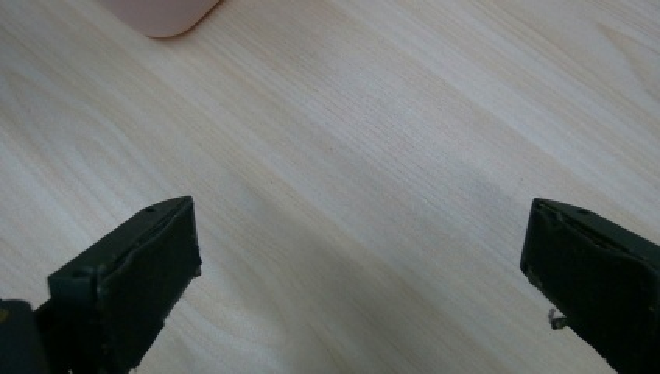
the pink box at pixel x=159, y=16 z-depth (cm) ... 16.0
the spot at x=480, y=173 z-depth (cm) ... 14.1
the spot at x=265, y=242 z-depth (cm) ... 13.6
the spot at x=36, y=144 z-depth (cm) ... 14.6
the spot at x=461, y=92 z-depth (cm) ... 14.9
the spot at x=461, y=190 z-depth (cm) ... 14.0
